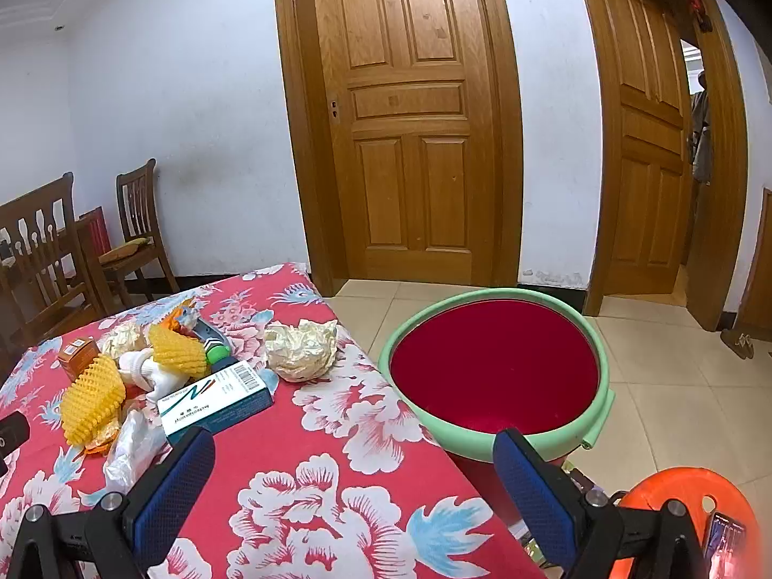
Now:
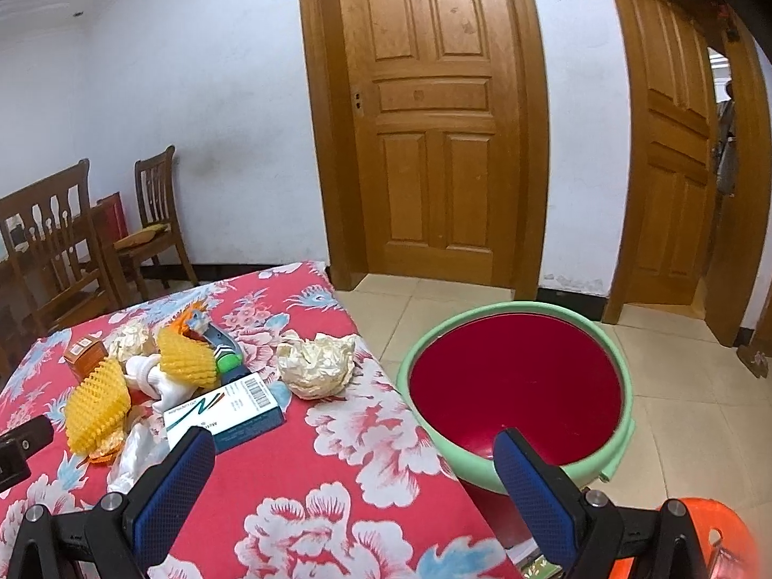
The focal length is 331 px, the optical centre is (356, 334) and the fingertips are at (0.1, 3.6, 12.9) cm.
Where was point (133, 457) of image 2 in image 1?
[129, 441]
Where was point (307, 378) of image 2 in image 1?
[292, 359]
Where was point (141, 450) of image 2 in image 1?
[137, 435]
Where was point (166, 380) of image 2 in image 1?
[159, 370]
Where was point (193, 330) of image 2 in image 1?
[183, 325]
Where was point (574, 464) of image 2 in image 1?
[554, 431]
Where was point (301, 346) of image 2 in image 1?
[285, 331]
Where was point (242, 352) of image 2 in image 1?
[230, 344]
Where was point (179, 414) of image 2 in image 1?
[172, 401]
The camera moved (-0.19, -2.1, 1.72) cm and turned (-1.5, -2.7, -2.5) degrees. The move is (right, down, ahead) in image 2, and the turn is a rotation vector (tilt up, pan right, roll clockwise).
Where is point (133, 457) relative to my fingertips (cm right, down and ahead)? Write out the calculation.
Match in image 1: (129, 441)
Lens distortion: too large to triangulate
Depth ~ 17.8 cm
Right of the camera ~ -15.4 cm
Down from the camera ~ 8.5 cm
From the fingertips = (right, down, depth) - fingertips = (-15.4, 8.5, 17.8) - (0.1, 3.6, 12.9) = (-15.5, 4.9, 4.9) cm
Between the fingers? no
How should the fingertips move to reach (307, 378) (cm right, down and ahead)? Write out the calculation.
Match in image 1: (292, 359)
Lens distortion: small
Corrected for the turn = (292, 359) rotated by (1.5, 2.7, 2.5) degrees = (307, 348)
Disparity in y = 348 - 378 = -30 px
Pixels from centre = 348 - 334 = 14 px
Depth = (focal length * move down - pixels from centre * move ahead) / disparity = (331 * (-2.1) - 14 * 1.72) / (-30) = (-695.1 - 24.08) / (-30) = -719.18 / (-30) = 24.0 cm
Right of the camera = (x - centre x) * depth / focal length = (307 - 356) * 24.0 / 331 = -3.6 cm
Down from the camera = (y - centre y) * depth / focal length = (378 - 334) * 24.0 / 331 = 3.2 cm
From the fingertips = (right, down, depth) - fingertips = (-3.6, 3.2, 24.0) - (0.1, 3.6, 12.9) = (-3.7, -0.4, 11.1) cm
Between the fingers? no
